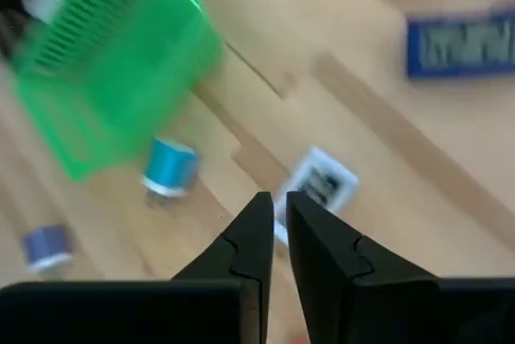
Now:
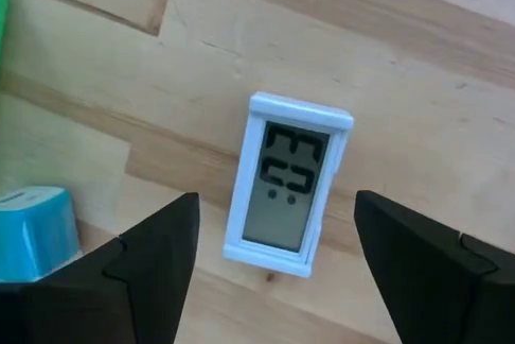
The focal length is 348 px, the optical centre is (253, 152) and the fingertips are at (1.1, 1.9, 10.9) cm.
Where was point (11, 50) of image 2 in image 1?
[210, 75]
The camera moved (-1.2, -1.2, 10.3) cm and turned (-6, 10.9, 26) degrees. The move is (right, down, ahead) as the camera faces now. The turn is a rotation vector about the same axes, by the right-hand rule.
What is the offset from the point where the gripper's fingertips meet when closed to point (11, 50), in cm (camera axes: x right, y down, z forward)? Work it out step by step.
Match in image 1: (210, 75)
Lens distortion: small
Without the rotation = (210, 75) rotated by (6, -10.9, -26) degrees = (99, 76)
Parallax in x = 99 - 11 = 88 px
Pixels from centre = 99 - 253 = -154 px
Depth = (focal length × move right - pixels from centre × move ahead) / parallax = (348 × (-1.2) - (-154) × 10.3) / 88 = (-417.6 - (-1586.2)) / 88 = 1168.6 / 88 = 13.3 cm
Right of the camera ≈ -9.4 cm
Down from the camera ≈ -3.9 cm
From the fingertips = (right, down, depth) - fingertips = (-9.4, -3.9, 13.3) - (1.1, 1.9, 10.9) = (-10.5, -5.8, 2.4) cm
Would the fingertips close on that exact spot? no
